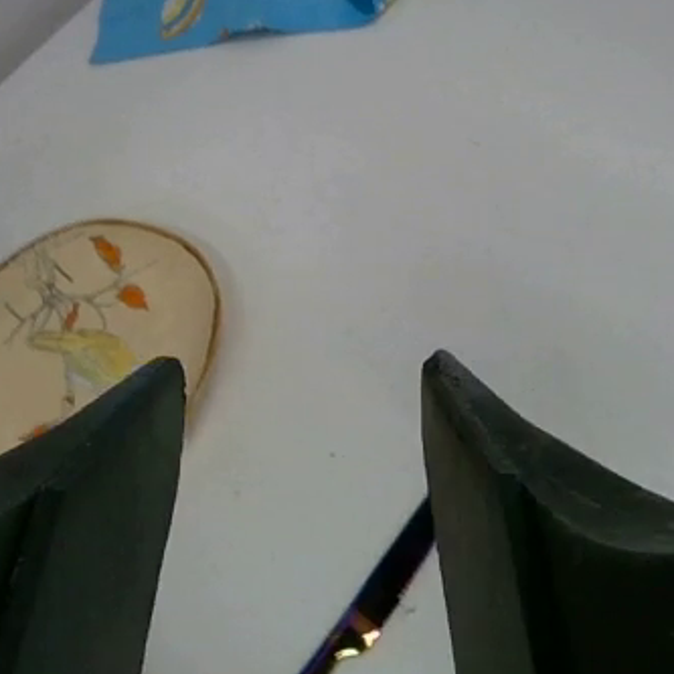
Query: In image terms, is the bird plate at (108, 294) left of the end effector?
Result: Yes.
Query: please estimate depth for the knife at (355, 632)
Measure in millimetres.
Result: I'd estimate 377 millimetres.
Query: For alignment with the knife at (355, 632), what lateral step should the arm take? Measure in millimetres.
Result: Looks like 17 millimetres to the right.
Query: If the hand keeps moving straight where it points, how far until the fingertips are level with the bird plate at (108, 294)? Measure in millimetres.
Result: That'd be 240 millimetres.
